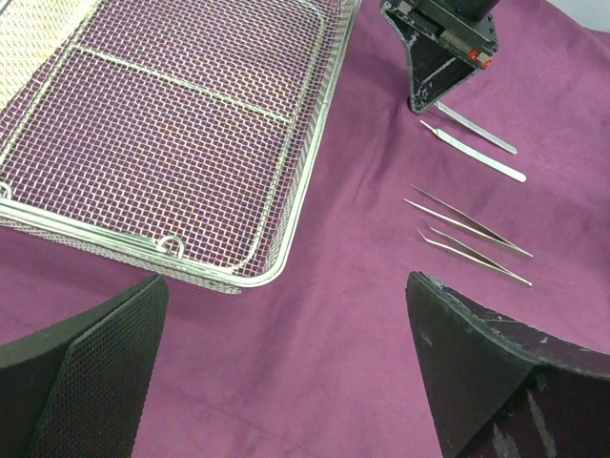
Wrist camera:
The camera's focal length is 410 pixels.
<question>depth of the point at (x=121, y=379)
Use cm. No need to be exact.</question>
<answer>Looking through the camera, the point at (x=121, y=379) is about 10 cm away.</answer>
<question>Tell me how far it is between the point at (x=518, y=41) and the point at (x=121, y=379). Use cm. No need to be exact.</question>
<answer>Going straight from the point at (x=518, y=41) to the point at (x=121, y=379) covers 56 cm.</answer>
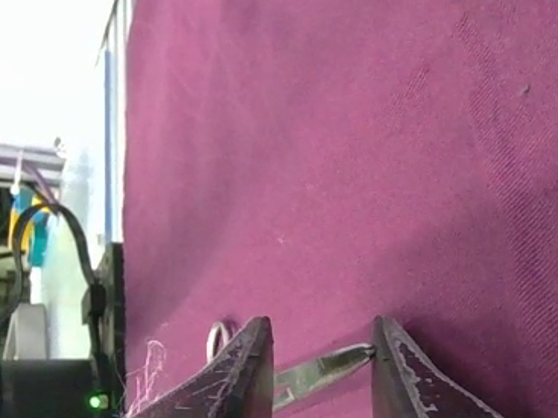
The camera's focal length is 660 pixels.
<question>depth of the point at (x=391, y=399)
Use cm. No need to be exact.</question>
<answer>Looking through the camera, the point at (x=391, y=399) is about 11 cm away.</answer>
<question>Tell me how far it is between the point at (x=386, y=129) and the point at (x=95, y=342). Use cm. No need to be exact.</question>
<answer>Going straight from the point at (x=386, y=129) to the point at (x=95, y=342) covers 32 cm.</answer>
